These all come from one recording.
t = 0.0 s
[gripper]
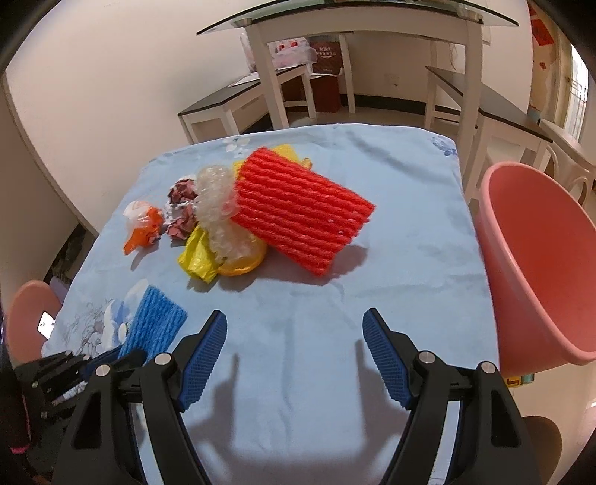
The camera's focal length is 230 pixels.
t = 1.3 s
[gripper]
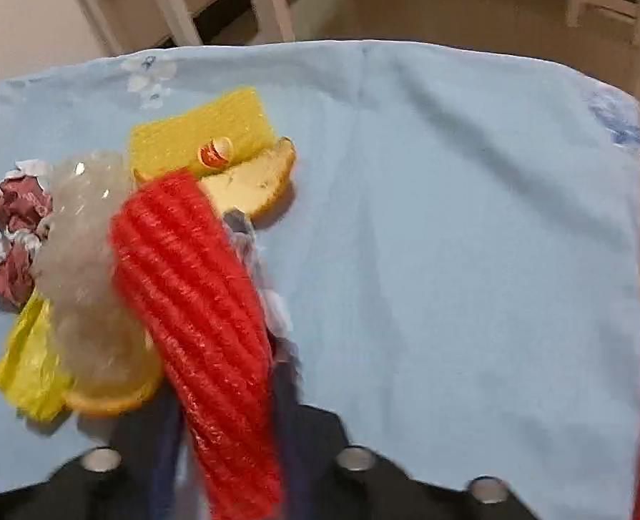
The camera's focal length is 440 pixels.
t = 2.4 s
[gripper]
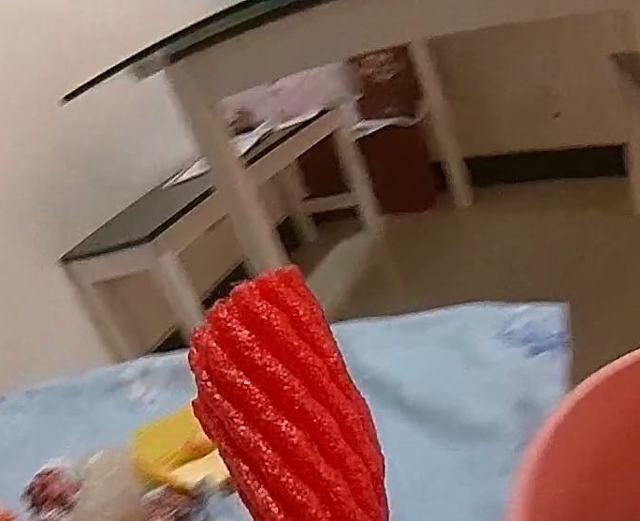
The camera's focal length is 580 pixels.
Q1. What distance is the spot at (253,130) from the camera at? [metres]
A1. The spot at (253,130) sits 1.658 meters from the camera.

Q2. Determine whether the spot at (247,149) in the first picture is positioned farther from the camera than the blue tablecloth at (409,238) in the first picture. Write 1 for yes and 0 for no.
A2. 1

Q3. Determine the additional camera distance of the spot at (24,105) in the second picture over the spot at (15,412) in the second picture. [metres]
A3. The difference in camera distance, the spot at (24,105) in the second picture minus the spot at (15,412) in the second picture, is 0.137 meters.

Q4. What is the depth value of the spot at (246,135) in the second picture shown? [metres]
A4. The spot at (246,135) in the second picture shown is at a depth of 0.208 meters.

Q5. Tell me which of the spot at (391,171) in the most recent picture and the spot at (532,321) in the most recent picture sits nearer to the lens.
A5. In the depth comparison of the spot at (391,171) in the most recent picture and the spot at (532,321) in the most recent picture, the closer one is the spot at (532,321) in the most recent picture.

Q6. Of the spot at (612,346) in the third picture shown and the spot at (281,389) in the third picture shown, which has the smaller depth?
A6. Of the spot at (612,346) in the third picture shown and the spot at (281,389) in the third picture shown, the one in front from the camera's view is the spot at (281,389) in the third picture shown.

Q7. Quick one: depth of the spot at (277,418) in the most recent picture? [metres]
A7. The photo places the spot at (277,418) in the most recent picture at a depth of 0.097 meters.

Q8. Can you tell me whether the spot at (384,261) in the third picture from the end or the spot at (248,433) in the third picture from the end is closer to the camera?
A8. Comparing the spot at (384,261) in the third picture from the end with the spot at (248,433) in the third picture from the end, the nearer to the camera is the spot at (248,433) in the third picture from the end.

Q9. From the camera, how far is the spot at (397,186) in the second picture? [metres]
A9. The spot at (397,186) in the second picture lies at roughly 0.194 meters from the camera.

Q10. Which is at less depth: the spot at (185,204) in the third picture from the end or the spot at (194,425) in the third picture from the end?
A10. Checking the spot at (185,204) in the third picture from the end against the spot at (194,425) in the third picture from the end, the one with less depth is the spot at (194,425) in the third picture from the end.

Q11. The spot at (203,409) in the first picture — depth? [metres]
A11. The spot at (203,409) in the first picture lies at roughly 0.121 meters from the camera.

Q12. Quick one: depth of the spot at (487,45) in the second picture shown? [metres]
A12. Measured from the camera, the spot at (487,45) in the second picture shown is 1.094 meters away.

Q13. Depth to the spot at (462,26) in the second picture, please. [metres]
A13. The spot at (462,26) in the second picture is at a depth of 1.163 meters.

